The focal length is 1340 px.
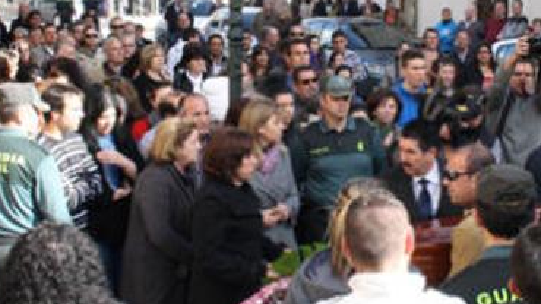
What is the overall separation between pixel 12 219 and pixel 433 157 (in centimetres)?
223

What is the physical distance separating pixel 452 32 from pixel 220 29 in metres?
5.80

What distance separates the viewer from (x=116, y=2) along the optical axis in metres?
52.1

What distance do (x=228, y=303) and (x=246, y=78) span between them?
271 inches

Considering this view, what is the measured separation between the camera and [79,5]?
132 ft

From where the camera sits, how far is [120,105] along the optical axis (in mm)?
8625

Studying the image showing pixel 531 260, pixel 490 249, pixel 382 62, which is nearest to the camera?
pixel 531 260

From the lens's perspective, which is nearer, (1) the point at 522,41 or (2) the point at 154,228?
(2) the point at 154,228

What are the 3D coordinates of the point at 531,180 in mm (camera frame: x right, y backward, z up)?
(933, -4756, -102)

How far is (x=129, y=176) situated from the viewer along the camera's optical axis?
796 centimetres

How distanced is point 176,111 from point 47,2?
33.6 metres

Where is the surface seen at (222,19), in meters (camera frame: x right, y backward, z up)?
(-0.95, -26.89, 2.65)

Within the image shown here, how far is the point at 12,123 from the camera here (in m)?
6.92

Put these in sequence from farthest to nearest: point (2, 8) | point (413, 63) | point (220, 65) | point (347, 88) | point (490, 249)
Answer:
point (2, 8), point (220, 65), point (413, 63), point (347, 88), point (490, 249)

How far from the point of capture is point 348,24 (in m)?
22.2

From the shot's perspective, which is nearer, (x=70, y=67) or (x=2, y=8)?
(x=70, y=67)

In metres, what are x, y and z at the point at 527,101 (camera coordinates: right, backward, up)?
(1.75, -9.08, 0.34)

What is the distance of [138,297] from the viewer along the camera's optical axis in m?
7.09

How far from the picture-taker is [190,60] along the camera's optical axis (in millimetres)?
12498

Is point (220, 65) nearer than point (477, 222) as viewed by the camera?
No

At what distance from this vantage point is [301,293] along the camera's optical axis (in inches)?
182

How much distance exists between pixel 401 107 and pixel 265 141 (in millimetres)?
2447

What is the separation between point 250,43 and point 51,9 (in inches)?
991
